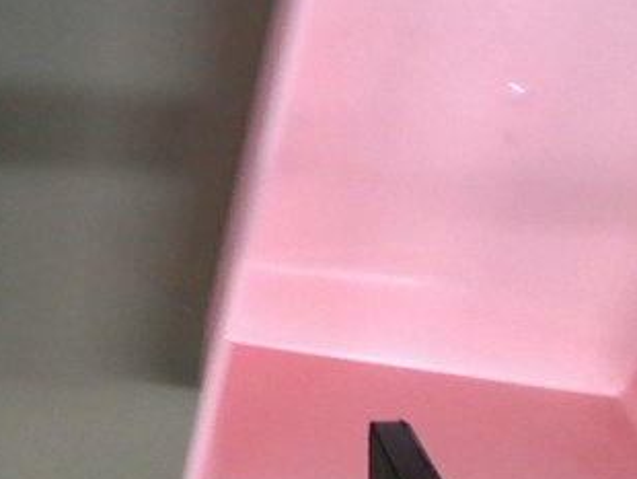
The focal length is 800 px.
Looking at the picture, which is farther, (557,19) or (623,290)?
(623,290)

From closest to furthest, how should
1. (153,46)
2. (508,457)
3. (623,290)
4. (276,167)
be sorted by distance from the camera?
(153,46) < (276,167) < (508,457) < (623,290)

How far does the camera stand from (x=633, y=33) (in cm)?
35.3

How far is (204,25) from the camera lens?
12.82 inches

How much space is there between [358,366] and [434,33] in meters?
0.168

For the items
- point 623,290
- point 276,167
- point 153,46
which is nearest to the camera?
point 153,46

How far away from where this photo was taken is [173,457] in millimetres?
436

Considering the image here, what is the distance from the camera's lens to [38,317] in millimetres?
383

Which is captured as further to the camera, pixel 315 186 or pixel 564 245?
pixel 564 245

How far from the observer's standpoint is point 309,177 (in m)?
0.365

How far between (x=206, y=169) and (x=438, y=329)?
14.3cm

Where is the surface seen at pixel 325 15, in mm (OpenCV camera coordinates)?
(3, -94, 330)

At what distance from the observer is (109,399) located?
0.412 metres

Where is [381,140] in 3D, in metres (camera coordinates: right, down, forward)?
(0.027, -0.045, 0.361)

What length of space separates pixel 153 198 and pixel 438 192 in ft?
0.429

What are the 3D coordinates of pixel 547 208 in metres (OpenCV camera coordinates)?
(0.104, -0.016, 0.389)

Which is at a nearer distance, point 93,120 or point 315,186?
point 93,120

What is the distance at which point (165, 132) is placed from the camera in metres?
0.346

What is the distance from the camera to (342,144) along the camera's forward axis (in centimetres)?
36.0

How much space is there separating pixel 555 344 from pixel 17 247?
0.270 meters

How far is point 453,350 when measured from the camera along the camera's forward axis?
422 millimetres

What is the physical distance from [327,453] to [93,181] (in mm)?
157

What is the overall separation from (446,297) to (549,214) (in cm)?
6.2
